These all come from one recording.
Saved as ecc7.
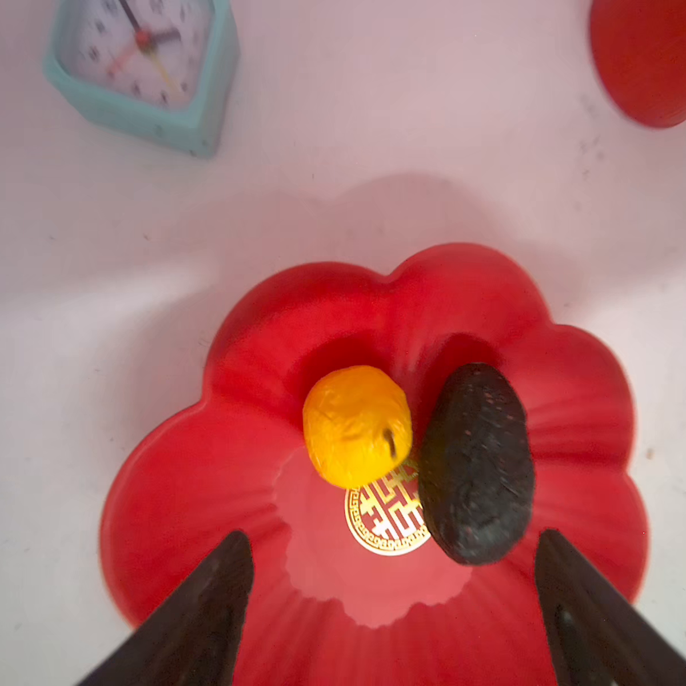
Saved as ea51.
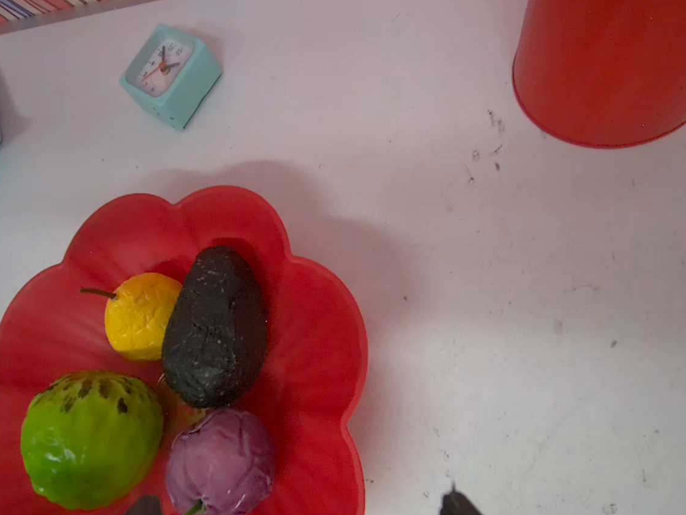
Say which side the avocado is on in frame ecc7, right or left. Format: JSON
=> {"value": "right"}
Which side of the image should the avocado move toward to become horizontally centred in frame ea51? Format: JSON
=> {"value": "right"}
